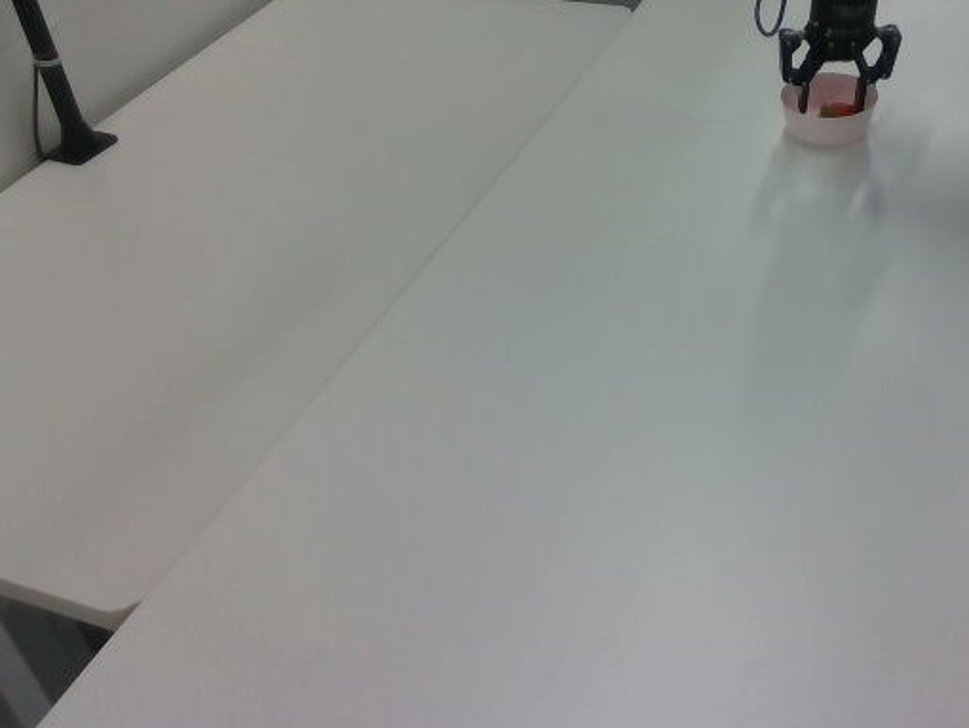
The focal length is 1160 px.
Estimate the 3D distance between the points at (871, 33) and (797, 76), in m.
0.098
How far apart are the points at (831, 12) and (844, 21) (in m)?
0.018
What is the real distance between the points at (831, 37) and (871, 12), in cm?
5.6
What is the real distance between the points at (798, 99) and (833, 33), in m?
0.094
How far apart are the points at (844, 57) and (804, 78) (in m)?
0.052
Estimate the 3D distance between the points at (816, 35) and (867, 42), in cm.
6.2
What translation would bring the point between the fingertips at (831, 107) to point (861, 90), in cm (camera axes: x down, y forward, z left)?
-1.7, -2.5, -3.2
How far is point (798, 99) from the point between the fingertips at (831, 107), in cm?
4.6
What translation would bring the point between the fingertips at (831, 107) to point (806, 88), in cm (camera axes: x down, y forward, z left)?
-1.8, -3.1, 3.5
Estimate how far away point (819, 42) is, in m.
1.344
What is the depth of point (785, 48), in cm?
134.6
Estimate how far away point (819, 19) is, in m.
1.317
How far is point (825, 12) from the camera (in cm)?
130.5
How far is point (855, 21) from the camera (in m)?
1.302
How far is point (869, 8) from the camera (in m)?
1.298
